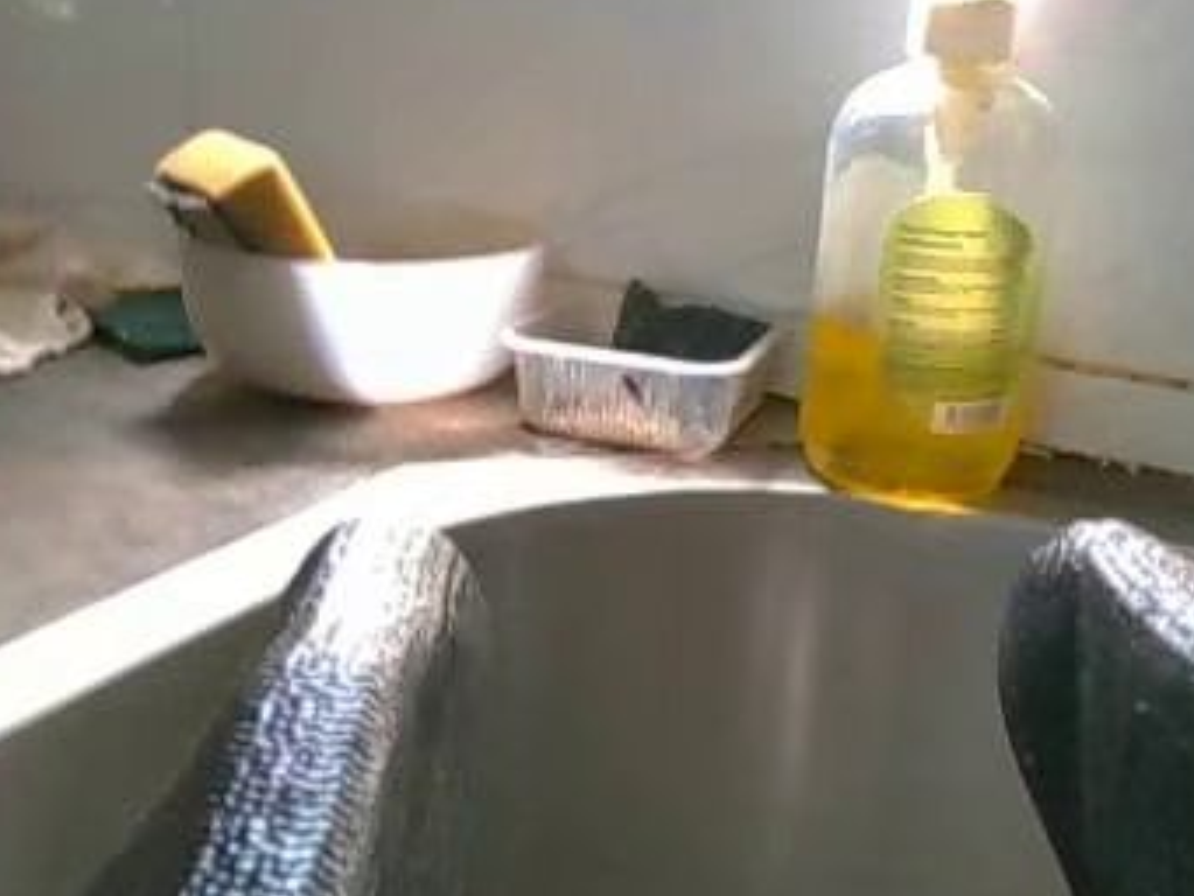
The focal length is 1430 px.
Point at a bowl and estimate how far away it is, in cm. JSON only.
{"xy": [383, 323], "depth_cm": 45.6}
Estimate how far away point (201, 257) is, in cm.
47.0
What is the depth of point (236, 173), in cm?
44.6
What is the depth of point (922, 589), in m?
0.432
